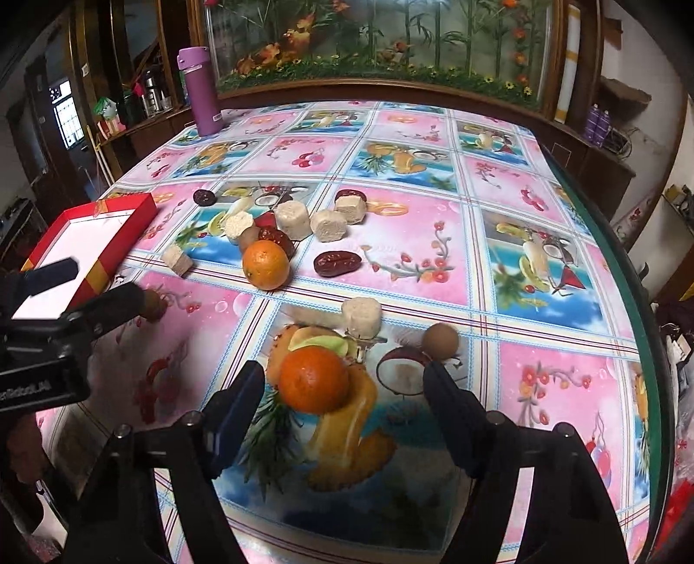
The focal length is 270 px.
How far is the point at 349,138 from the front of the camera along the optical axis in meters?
0.35

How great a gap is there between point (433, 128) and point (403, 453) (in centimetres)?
47.3

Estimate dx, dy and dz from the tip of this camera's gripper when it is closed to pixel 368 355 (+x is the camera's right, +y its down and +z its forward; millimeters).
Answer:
(13, -1, 20)

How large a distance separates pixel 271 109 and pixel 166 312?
0.56m

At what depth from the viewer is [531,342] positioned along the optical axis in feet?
0.48

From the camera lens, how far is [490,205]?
0.24 metres

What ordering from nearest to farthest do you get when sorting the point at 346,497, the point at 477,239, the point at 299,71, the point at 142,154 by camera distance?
1. the point at 346,497
2. the point at 477,239
3. the point at 299,71
4. the point at 142,154

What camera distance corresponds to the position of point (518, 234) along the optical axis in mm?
212

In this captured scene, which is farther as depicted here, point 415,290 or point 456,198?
point 456,198

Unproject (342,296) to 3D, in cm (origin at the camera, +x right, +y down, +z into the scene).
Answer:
(-0.1, 0.2, 17.5)

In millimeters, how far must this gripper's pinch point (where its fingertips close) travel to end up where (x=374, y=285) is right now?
68

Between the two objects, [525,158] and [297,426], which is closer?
[297,426]

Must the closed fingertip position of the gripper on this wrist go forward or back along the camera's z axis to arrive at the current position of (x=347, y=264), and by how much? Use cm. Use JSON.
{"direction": "forward", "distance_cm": 4.9}

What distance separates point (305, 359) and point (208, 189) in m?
0.27

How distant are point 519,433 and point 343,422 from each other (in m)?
0.09

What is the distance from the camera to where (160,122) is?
991 mm

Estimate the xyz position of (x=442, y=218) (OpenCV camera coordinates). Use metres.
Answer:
(0.089, -0.067, 0.223)

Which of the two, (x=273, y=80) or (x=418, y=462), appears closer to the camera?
(x=418, y=462)

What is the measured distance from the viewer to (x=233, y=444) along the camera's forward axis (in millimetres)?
71

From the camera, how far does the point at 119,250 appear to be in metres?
0.20

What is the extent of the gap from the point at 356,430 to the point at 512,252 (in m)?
0.19

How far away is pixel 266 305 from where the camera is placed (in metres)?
0.17

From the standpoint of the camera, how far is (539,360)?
13.7 cm

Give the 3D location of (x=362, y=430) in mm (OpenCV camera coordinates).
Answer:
(10, 69, 122)

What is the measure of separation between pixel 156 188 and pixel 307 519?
43.2cm

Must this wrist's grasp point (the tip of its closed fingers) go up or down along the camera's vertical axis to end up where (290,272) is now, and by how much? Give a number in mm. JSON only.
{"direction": "up", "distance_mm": 52}

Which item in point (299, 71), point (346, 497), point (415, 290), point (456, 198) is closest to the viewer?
point (346, 497)
